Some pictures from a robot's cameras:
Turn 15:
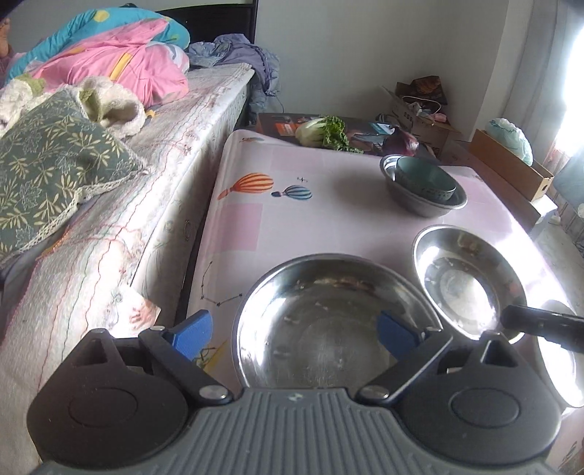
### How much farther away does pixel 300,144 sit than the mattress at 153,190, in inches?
It's 14.2 inches deeper.

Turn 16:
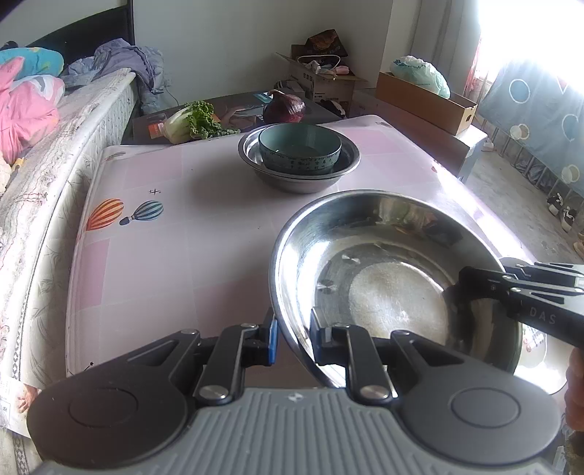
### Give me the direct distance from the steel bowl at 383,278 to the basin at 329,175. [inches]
Somewhere around 6.4 inches.

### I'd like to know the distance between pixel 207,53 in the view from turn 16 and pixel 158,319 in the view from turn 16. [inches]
It comes to 70.4 inches.

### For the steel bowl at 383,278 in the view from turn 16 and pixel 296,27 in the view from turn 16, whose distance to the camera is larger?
It would be pixel 296,27 in the view from turn 16.

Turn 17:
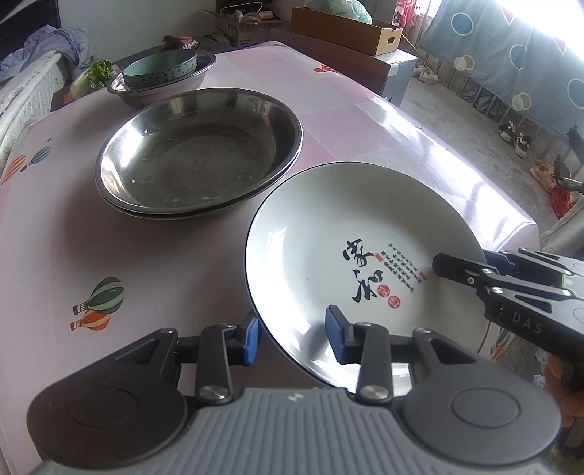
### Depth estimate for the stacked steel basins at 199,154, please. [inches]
10.1 inches from the camera.

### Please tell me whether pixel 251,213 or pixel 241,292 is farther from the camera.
Pixel 251,213 is further.

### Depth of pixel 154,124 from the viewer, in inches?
It's roughly 10.0 inches from the lens.

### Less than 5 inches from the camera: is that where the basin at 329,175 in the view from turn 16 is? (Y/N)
N

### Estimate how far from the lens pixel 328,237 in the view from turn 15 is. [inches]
Maybe 14.3 inches.

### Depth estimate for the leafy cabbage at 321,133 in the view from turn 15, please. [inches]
Roughly 24.3 inches.

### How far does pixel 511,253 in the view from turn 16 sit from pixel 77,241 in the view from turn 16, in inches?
It comes to 25.4 inches.

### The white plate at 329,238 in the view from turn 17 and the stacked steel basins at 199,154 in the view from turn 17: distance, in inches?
Somewhere around 6.4 inches.

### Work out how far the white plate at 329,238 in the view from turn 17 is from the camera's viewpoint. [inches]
Estimated at 7.9 inches.

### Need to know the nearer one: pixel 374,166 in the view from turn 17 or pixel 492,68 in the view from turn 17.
Pretty sure it's pixel 374,166 in the view from turn 17.

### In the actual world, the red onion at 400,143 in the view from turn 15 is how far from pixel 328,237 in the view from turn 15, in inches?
Just about 17.7 inches.

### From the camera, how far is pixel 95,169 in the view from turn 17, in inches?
Pixel 95,169 in the view from turn 17 sits about 7.5 inches away.

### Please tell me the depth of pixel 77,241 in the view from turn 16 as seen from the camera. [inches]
Its depth is about 11.7 inches.

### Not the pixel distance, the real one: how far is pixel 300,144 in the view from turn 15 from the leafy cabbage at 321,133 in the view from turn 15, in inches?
About 3.1 inches apart.

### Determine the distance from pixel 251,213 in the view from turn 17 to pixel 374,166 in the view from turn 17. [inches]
4.3 inches or so.

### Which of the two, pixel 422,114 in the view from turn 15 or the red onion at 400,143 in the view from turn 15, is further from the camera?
Pixel 422,114 in the view from turn 15 is farther.

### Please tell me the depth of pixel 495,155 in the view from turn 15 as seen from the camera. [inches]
Around 34.4 inches.

